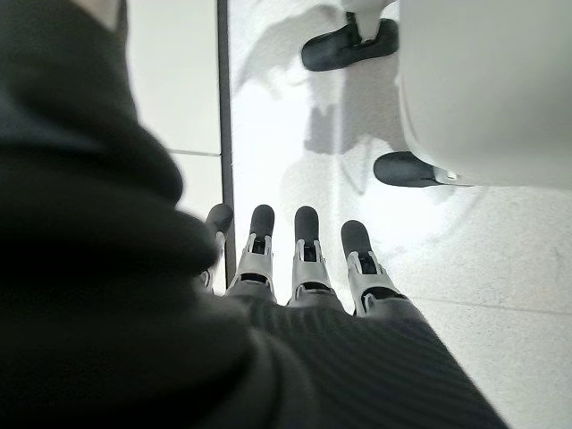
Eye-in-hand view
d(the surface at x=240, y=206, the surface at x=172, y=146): 0.241 m
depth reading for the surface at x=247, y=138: 0.612 m
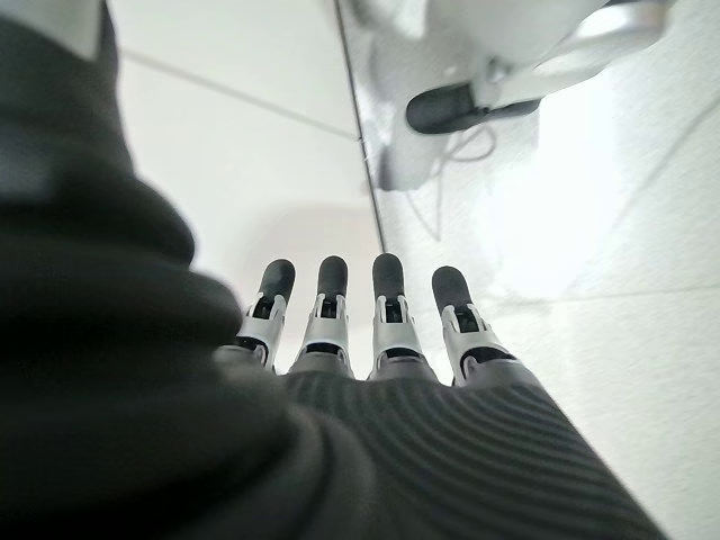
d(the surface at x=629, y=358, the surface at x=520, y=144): 0.341 m
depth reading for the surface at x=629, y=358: 0.474 m
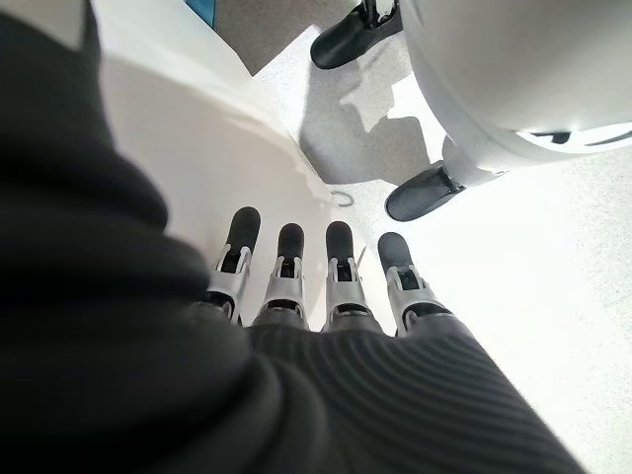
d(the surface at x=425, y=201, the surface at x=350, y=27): 0.287 m
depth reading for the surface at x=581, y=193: 0.437 m
